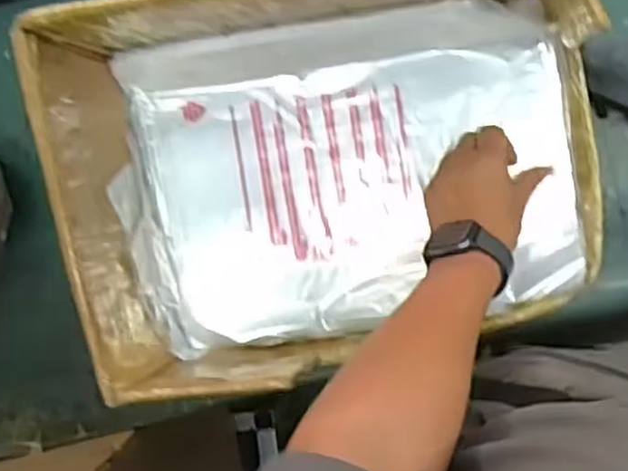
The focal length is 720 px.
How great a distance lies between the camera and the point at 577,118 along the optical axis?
0.63 m

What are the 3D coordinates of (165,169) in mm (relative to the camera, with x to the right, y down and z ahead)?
(-136, -62, 727)

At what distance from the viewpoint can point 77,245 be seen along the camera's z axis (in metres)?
0.58

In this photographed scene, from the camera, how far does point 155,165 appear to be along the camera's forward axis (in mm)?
725

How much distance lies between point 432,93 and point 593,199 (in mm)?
186

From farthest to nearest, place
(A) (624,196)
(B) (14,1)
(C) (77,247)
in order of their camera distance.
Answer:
(B) (14,1)
(A) (624,196)
(C) (77,247)

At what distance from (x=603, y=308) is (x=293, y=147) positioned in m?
0.35

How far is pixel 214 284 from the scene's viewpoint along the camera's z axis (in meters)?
0.72

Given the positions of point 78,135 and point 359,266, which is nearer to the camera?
point 78,135

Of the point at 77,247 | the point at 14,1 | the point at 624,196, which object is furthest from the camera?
the point at 14,1

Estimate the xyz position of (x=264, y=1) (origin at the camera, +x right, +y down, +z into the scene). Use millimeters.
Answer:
(-34, -176, 564)

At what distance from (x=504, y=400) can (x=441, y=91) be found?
311 millimetres

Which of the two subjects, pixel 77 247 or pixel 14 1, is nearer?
pixel 77 247

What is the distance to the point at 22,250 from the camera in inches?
31.48

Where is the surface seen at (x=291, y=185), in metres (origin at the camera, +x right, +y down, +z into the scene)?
(-0.018, -0.048, 0.716)

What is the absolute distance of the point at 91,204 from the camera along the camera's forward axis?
60.5cm

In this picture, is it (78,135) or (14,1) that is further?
(14,1)

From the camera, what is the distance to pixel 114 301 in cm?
62.4

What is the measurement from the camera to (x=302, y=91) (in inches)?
27.74

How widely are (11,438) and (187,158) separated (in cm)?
35.9

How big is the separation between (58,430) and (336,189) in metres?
0.40

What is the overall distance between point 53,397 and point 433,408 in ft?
1.74

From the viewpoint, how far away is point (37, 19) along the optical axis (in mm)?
555
